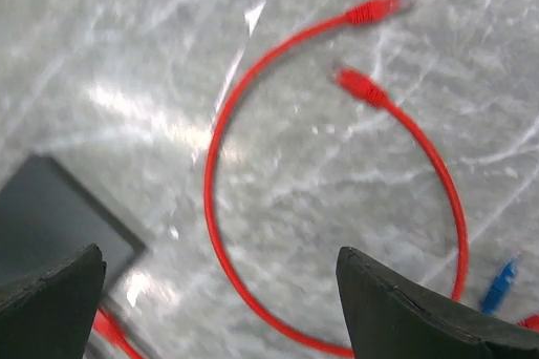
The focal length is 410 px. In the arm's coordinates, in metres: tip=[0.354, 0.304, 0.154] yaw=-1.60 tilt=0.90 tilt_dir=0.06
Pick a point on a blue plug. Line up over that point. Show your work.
Blue plug: at (501, 283)
Spot straight below the gripper: (251, 235)
Error right in the image ≈ 0.160 m
Error up in the image ≈ -0.029 m
Image right, in the arm's axes = (cos(yaw), sin(yaw)) = (cos(-1.60), sin(-1.60)) = (-0.029, -1.000)
Image up, in the arm's axes = (-sin(yaw), cos(yaw)) = (1.000, -0.029)
Move = error right × image right + error up × image up = 0.160 × (-0.029, -1.000) + (-0.029) × (1.000, -0.029) = (-0.034, -0.159) m
Goal = tip + move = (0.354, 0.304) + (-0.034, -0.159) = (0.320, 0.145) m
Length of the move = √((-0.034)² + (-0.159)²) = 0.163 m
Lined up to begin with (within 0.02 m)? 0.163 ≥ 0.02, so no
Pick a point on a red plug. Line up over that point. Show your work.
Red plug: at (375, 8)
Spot straight below the gripper: (251, 235)
Error right in the image ≈ 0.083 m
Error up in the image ≈ 0.150 m
Image right, in the arm's axes = (cos(yaw), sin(yaw)) = (cos(-1.60), sin(-1.60)) = (-0.029, -1.000)
Image up, in the arm's axes = (-sin(yaw), cos(yaw)) = (1.000, -0.029)
Move = error right × image right + error up × image up = 0.083 × (-0.029, -1.000) + 0.150 × (1.000, -0.029) = (0.148, -0.087) m
Goal = tip + move = (0.354, 0.304) + (0.148, -0.087) = (0.502, 0.217) m
Length of the move = √(0.148² + (-0.087)²) = 0.172 m
Lined up to begin with (within 0.02 m)? 0.172 ≥ 0.02, so no
